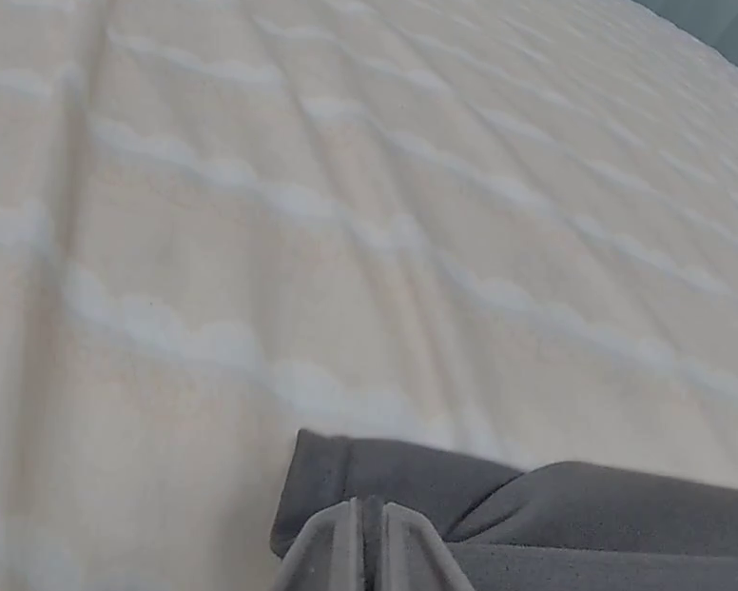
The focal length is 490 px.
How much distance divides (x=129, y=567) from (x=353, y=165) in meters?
0.181

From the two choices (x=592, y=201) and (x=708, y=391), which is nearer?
(x=708, y=391)

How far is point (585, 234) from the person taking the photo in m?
0.259

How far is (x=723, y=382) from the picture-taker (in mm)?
230

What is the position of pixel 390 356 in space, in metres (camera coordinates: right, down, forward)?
(0.007, 0.021, 0.172)

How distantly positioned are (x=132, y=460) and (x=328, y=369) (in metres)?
0.067

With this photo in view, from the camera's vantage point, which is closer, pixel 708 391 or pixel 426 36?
pixel 708 391

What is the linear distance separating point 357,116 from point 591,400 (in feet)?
0.578

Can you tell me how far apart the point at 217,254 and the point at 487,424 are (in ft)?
0.371

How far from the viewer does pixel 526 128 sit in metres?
0.310

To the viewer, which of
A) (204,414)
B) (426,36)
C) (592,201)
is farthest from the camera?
(426,36)

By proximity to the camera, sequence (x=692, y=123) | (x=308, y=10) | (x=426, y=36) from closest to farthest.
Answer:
(x=308, y=10), (x=426, y=36), (x=692, y=123)

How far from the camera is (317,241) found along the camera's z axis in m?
0.192

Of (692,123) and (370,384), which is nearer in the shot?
(370,384)

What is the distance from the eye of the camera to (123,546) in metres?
0.111

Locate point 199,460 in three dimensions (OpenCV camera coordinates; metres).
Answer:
(-0.047, 0.046, 0.131)

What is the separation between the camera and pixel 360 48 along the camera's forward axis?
0.985 feet

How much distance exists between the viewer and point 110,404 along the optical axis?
131mm

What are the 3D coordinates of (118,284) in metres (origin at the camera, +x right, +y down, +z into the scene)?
(-0.083, -0.003, 0.153)

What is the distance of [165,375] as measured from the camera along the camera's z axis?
0.465 ft

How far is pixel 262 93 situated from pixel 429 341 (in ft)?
0.500

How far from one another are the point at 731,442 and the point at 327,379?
0.667 feet

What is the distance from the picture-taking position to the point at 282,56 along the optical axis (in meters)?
0.266
